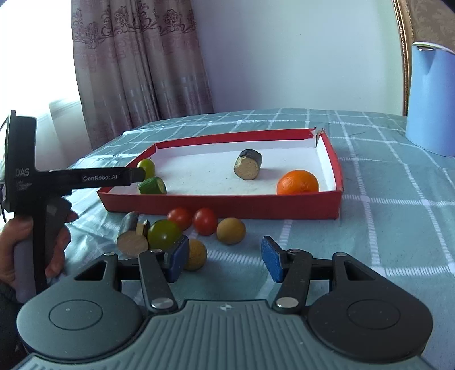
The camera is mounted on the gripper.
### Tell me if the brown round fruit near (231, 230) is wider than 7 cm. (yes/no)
No

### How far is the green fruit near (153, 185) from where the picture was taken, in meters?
0.272

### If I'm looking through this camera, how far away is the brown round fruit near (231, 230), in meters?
0.189

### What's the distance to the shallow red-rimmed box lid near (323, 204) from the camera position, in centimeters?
19.0

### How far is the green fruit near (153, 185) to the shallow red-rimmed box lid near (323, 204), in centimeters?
20.7

